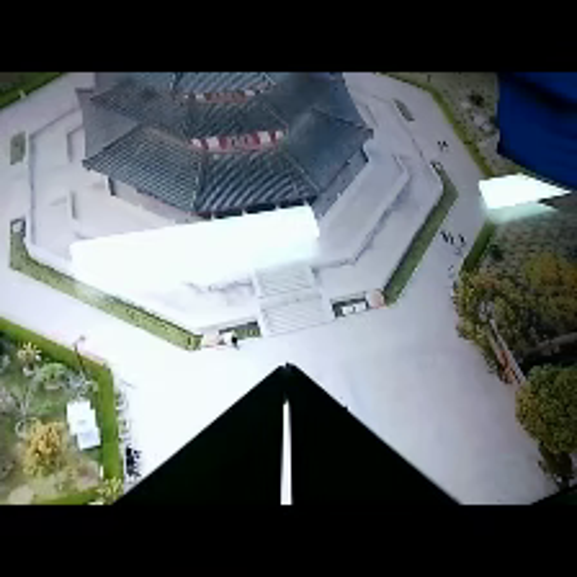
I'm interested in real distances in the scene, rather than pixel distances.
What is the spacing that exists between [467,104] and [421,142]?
8.2 cm

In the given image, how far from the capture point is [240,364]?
1.575ft

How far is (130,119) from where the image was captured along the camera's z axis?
533 millimetres

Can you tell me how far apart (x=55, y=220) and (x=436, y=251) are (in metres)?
0.336

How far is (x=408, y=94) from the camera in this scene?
63.6 cm

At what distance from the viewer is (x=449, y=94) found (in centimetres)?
64.6

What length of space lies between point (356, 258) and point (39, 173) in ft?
0.895

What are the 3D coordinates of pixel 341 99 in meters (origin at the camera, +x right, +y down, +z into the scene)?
(0.070, -0.194, 0.604)

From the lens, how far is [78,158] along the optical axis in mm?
512

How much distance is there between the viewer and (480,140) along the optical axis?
0.635 meters

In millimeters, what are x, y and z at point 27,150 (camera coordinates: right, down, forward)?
(-196, -119, 500)

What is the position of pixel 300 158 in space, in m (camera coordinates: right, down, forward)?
(0.028, -0.128, 0.569)

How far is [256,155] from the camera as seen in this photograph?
0.558m

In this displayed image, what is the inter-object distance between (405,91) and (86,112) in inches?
12.61

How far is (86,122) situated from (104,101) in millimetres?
26

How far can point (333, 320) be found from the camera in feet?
1.682

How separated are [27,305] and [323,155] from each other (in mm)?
293

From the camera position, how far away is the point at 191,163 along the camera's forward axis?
21.14 inches
